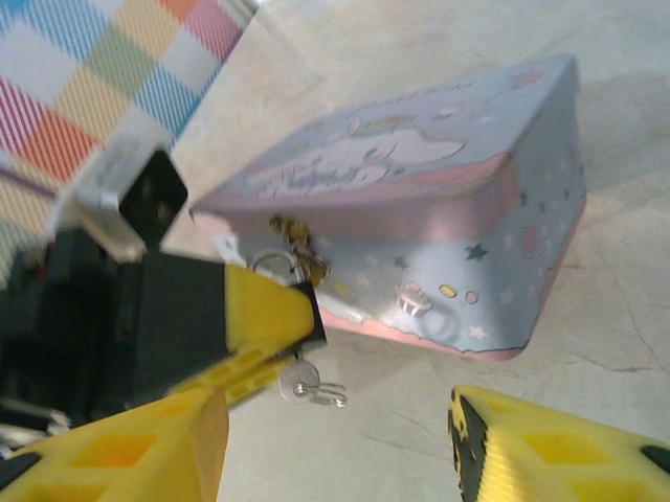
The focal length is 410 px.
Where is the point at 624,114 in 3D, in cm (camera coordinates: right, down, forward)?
(16.4, -7.7, 22.7)

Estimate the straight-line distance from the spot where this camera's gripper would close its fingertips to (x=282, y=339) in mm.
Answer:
60

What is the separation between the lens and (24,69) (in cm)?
58.7

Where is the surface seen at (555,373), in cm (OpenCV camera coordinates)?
(10.5, 5.7, 19.0)

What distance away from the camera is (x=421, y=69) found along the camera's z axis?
36.1cm

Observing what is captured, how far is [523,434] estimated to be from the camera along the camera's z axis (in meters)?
0.068

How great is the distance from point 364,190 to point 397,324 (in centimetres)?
6.1

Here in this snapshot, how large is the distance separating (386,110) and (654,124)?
14.1 centimetres

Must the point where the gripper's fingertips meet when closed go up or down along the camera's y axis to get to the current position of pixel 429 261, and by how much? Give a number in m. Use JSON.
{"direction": "up", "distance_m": 0.032}

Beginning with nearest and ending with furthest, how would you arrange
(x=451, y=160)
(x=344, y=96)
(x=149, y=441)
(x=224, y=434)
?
(x=149, y=441)
(x=224, y=434)
(x=451, y=160)
(x=344, y=96)

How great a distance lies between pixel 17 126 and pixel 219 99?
289mm

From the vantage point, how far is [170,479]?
68 millimetres

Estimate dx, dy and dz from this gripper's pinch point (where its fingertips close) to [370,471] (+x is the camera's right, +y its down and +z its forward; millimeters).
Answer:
(20, 84, 130)

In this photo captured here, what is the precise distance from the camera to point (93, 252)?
0.152 metres

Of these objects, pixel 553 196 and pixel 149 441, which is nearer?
pixel 149 441

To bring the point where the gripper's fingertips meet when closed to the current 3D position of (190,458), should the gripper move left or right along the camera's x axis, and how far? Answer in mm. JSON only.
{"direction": "left", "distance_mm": 28}

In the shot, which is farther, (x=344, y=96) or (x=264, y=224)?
(x=344, y=96)

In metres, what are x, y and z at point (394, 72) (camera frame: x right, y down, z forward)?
(0.060, -0.169, 0.384)

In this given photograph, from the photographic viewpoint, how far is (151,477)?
61mm

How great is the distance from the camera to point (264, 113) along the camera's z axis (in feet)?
1.694

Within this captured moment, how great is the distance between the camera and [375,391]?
0.796ft

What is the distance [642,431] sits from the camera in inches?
6.39

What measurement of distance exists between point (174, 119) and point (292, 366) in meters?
0.693

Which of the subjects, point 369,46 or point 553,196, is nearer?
point 553,196

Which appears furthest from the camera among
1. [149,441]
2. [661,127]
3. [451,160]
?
[661,127]

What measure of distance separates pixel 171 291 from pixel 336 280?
0.071 metres

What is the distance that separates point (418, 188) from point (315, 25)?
0.502 metres
